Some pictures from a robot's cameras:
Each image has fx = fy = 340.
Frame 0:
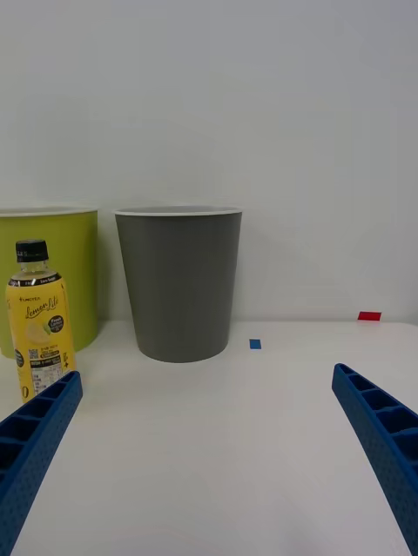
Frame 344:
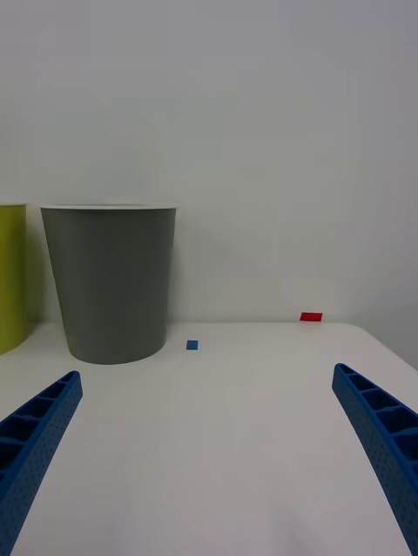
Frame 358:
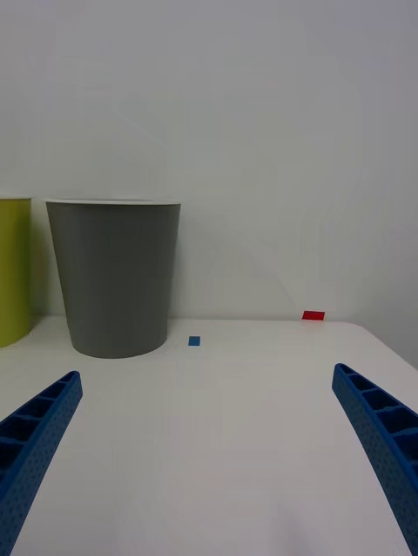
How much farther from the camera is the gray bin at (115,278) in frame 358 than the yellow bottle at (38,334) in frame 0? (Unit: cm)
10.2 cm

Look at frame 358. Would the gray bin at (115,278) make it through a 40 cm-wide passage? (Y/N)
Y

